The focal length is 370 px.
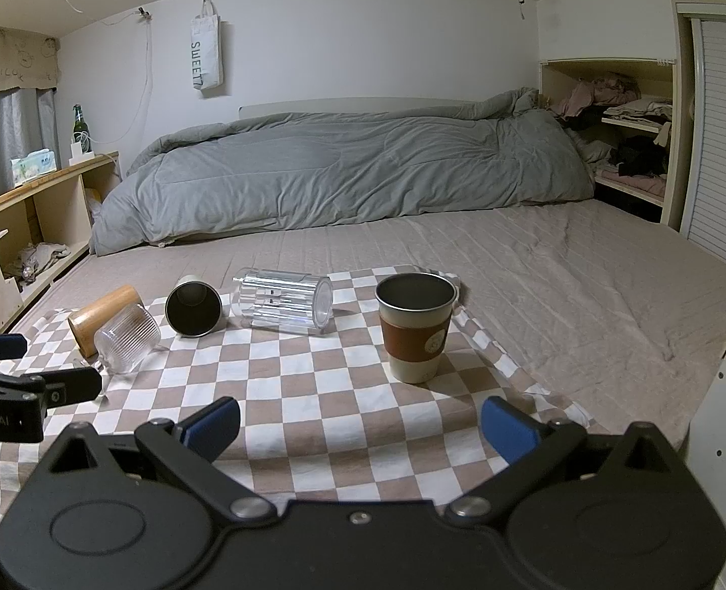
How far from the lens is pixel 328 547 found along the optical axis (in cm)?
4.6

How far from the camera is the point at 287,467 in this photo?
343mm

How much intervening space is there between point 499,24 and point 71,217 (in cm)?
196.3

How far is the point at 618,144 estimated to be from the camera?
53.09 inches

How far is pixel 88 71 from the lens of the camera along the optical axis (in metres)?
1.09

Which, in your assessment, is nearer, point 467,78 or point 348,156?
point 348,156

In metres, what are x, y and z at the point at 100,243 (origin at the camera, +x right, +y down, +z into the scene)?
(-0.860, -0.177, 1.014)

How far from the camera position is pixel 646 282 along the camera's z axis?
0.72m

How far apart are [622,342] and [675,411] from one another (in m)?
0.19

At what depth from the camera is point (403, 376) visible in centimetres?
40.8

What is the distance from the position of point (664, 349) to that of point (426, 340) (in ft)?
1.59

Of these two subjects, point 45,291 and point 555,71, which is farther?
point 555,71

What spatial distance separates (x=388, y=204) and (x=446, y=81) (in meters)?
0.74

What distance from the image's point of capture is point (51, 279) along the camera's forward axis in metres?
0.84

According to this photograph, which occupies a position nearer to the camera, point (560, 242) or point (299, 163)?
point (560, 242)

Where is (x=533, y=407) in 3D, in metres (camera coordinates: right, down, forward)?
(0.195, 0.128, 0.389)

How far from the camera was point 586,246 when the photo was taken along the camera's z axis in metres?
0.94
